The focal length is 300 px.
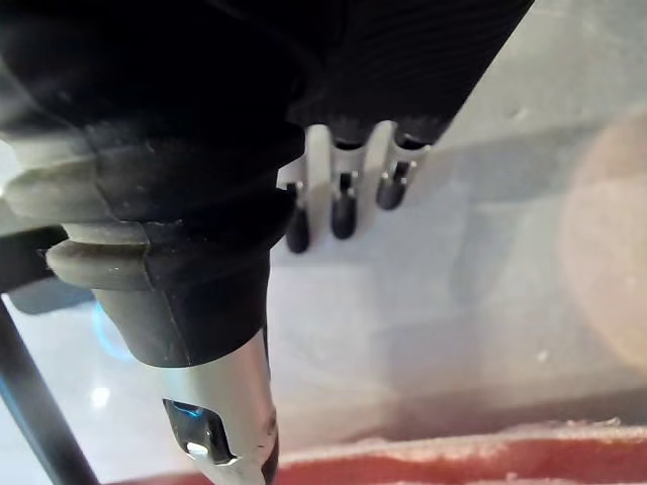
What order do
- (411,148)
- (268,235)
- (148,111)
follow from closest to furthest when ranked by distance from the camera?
(148,111) → (268,235) → (411,148)

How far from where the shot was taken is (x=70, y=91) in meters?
0.040

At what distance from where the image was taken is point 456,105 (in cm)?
9.5

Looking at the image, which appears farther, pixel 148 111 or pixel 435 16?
pixel 435 16

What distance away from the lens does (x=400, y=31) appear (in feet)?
0.220

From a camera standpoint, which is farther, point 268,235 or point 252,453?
point 252,453

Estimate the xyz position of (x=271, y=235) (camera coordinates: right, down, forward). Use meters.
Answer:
(-0.009, -0.004, 0.066)

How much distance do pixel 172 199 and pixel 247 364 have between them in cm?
5.0

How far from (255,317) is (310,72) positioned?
2.25 inches

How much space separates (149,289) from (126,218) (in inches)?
0.60

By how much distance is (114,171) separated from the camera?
4.7cm

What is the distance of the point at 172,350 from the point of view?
0.069m

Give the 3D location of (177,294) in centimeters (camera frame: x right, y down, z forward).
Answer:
(-2.8, 0.8, 6.2)

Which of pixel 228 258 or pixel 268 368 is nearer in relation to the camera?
pixel 228 258

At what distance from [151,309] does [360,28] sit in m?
0.073

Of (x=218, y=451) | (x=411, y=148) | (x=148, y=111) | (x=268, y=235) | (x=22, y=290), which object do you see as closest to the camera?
(x=148, y=111)

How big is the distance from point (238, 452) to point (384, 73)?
0.112m

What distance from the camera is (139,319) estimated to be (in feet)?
0.211

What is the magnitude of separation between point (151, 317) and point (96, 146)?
1.36 inches

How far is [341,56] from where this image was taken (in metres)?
0.069

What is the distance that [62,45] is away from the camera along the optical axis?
0.038 meters

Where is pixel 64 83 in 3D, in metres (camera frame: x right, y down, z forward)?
(-0.032, -0.022, 0.039)

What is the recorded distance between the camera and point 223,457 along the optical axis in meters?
0.088
